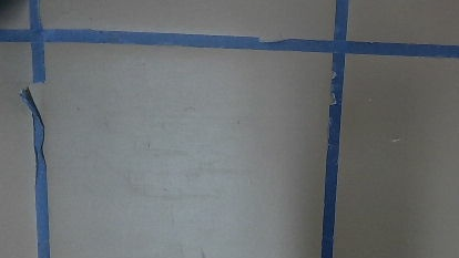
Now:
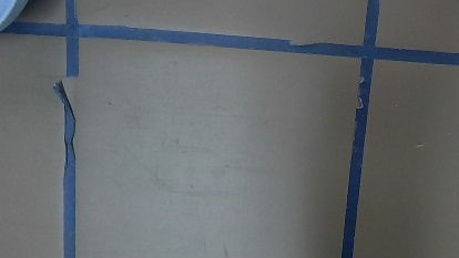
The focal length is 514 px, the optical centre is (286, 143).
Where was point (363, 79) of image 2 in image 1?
[335, 74]
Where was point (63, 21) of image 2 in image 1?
[27, 26]
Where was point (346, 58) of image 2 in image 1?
[317, 53]
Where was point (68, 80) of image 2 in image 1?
[34, 86]
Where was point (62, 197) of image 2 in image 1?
[35, 206]
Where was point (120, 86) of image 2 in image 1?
[88, 91]
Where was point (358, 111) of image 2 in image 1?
[332, 107]
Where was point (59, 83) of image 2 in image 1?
[25, 90]
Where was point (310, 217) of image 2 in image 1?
[288, 217]
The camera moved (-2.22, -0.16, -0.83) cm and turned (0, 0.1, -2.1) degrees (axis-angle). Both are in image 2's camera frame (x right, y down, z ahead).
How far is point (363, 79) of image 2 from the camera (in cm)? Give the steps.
Match in image 1: (335, 74)
Lens distortion: small
Corrected for the turn = (335, 74) rotated by (0, -0.1, 2.1) degrees = (337, 76)
Shift in x = 337 - 363 = -26 px
Pixels from centre = 337 - 286 = 51 px
Depth = (focal length · move right - pixels from centre · move ahead) / shift = (514 · (-2.22) - 51 · (-0.83)) / (-26) = (-1141.08 - (-42.33)) / (-26) = -1098.75 / (-26) = 42.3 cm
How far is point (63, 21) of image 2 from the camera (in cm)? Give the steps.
Match in image 1: (27, 26)
Lens distortion: small
Corrected for the turn = (27, 26) rotated by (0, -0.1, 2.1) degrees = (30, 16)
Shift in x = 30 - 63 = -33 px
Pixels from centre = 30 - 286 = -256 px
Depth = (focal length · move right - pixels from centre · move ahead) / shift = (514 · (-2.22) - (-256) · (-0.83)) / (-33) = (-1141.08 - 212.48) / (-33) = -1353.56 / (-33) = 41.0 cm
